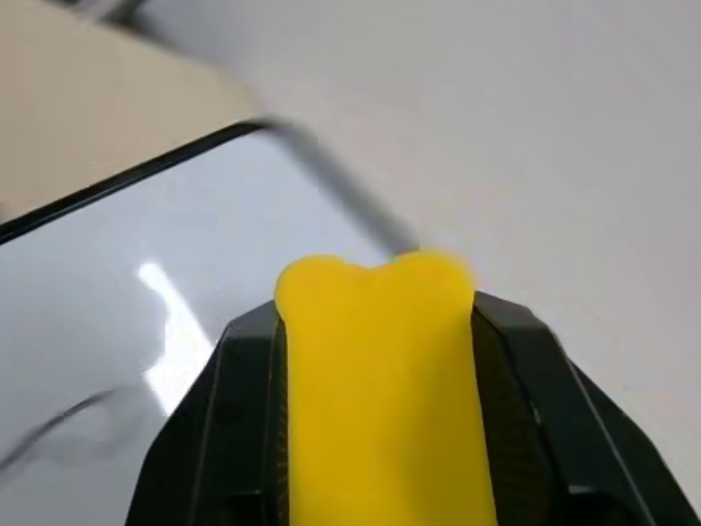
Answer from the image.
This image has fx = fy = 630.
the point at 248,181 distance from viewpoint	6in
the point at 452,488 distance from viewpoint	3in
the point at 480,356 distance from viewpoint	3in
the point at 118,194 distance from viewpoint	5in
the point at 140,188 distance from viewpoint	5in
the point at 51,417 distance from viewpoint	4in
